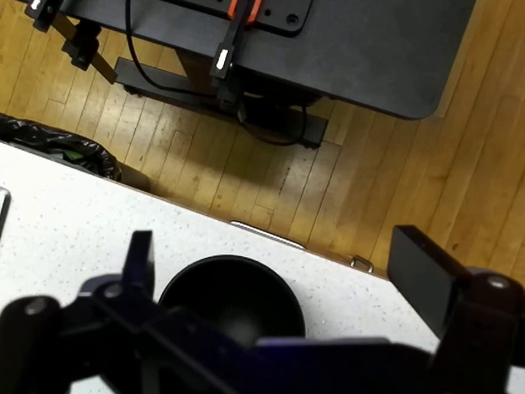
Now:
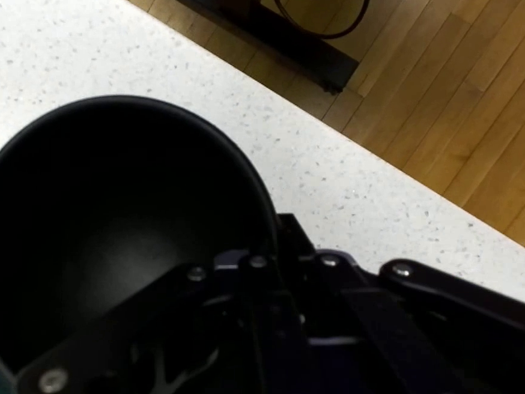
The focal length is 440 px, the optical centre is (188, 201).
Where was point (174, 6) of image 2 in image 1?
[161, 106]
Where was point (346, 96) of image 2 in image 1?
[325, 148]
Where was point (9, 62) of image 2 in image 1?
[72, 247]
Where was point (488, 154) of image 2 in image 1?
[464, 170]
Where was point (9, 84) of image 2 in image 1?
[75, 261]
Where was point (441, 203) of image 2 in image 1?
[377, 279]
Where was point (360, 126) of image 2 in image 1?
[344, 171]
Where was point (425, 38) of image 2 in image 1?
hidden
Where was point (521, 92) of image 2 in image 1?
[476, 111]
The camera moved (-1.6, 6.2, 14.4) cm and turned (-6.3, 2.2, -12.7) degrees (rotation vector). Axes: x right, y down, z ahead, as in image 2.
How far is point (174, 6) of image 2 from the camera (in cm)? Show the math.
Same point in image 1: (161, 106)
Lens distortion: small
Without the rotation = (161, 106) rotated by (6.3, -2.2, 12.7) degrees = (171, 48)
Disparity in y = 48 − 6 = 42 px
Pixels from centre = 48 − 201 = -153 px
Depth = (focal length × move down − pixels from centre × move ahead) / disparity = (440 × 6.2 − (-153) × 14.4) / 42 = (2728 − (-2203.2)) / 42 = 4931.2 / 42 = 117.4 cm
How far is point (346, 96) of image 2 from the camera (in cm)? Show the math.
Same point in image 1: (325, 148)
Lens distortion: small
Without the rotation = (325, 148) rotated by (6.3, -2.2, 12.7) degrees = (322, 129)
Disparity in y = 129 − 96 = 33 px
Pixels from centre = 129 − 201 = -72 px
Depth = (focal length × move down − pixels from centre × move ahead) / disparity = (440 × 6.2 − (-72) × 14.4) / 33 = (2728 − (-1036.8)) / 33 = 3764.8 / 33 = 114.1 cm
